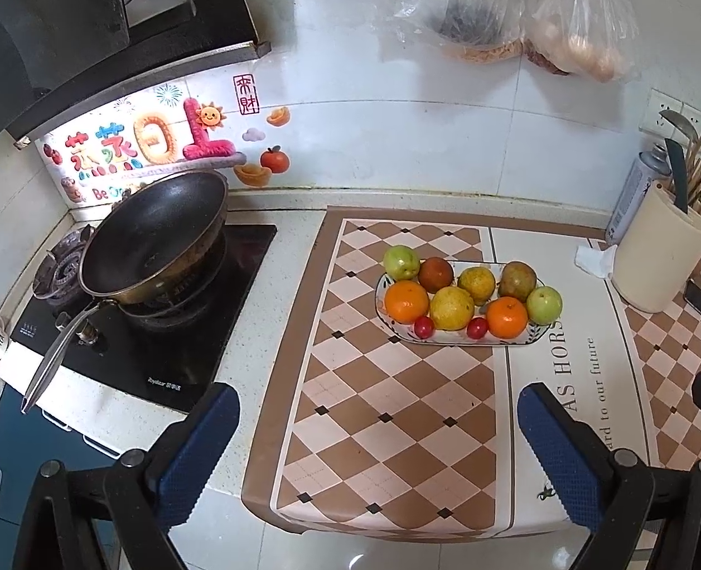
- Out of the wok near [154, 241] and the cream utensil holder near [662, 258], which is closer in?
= cream utensil holder
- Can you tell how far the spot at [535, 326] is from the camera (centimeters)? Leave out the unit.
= 46.1
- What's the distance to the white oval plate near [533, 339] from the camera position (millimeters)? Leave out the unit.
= 434
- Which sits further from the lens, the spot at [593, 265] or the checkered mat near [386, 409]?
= spot at [593, 265]
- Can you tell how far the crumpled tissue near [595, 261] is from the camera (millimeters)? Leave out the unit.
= 536
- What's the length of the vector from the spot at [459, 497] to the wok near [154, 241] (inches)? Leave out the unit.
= 26.4
